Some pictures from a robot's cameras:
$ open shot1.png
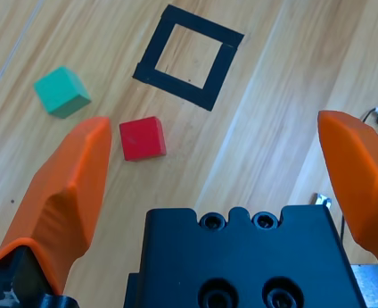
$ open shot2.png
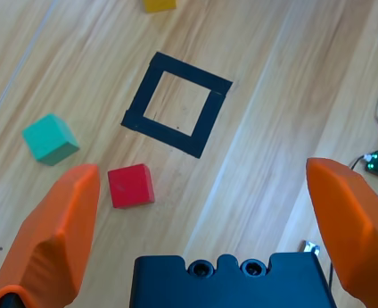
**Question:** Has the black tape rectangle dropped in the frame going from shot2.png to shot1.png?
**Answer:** no

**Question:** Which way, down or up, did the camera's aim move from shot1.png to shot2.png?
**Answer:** up

